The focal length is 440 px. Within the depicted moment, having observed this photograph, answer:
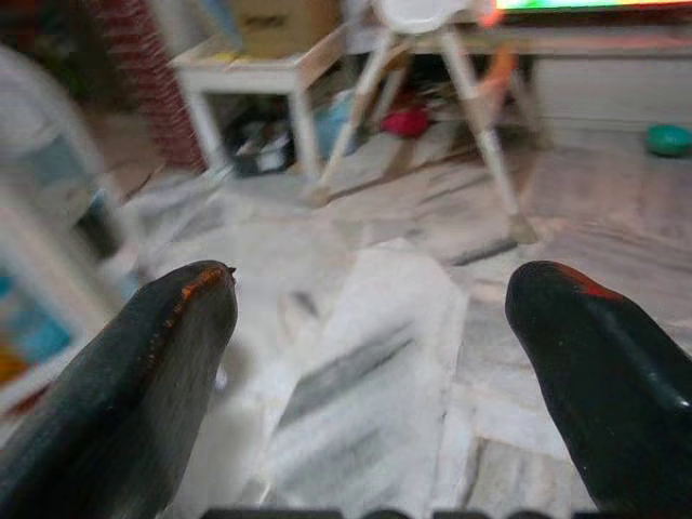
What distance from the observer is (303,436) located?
2.854 feet

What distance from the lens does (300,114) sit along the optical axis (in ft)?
4.478

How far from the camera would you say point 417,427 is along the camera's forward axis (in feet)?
2.794

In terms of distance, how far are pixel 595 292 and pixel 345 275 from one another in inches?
43.21

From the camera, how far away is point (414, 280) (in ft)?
3.684

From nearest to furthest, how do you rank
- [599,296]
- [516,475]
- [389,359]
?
[599,296]
[516,475]
[389,359]

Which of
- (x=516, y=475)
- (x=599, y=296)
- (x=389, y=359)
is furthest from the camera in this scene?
(x=389, y=359)

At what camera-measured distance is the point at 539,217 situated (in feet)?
4.020

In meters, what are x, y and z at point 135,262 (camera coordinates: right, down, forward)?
(-0.362, 0.005, 0.745)

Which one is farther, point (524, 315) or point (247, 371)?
point (247, 371)

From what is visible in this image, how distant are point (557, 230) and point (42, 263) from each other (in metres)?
1.133

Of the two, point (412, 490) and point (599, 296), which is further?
point (412, 490)

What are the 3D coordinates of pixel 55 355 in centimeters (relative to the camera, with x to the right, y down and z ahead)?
(-39.4, 12.8, 58.9)

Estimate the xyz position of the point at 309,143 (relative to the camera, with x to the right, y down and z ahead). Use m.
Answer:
(-0.128, -0.378, 1.436)

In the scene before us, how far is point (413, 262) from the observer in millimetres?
1169

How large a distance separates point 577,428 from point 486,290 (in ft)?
3.386

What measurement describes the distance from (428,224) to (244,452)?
0.763 metres

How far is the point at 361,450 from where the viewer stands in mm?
835

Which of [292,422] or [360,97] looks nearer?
[292,422]

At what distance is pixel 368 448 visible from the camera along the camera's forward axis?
837mm

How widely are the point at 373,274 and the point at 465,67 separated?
547 millimetres

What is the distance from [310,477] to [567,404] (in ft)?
2.725

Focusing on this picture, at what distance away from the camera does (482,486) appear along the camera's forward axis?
0.766 meters
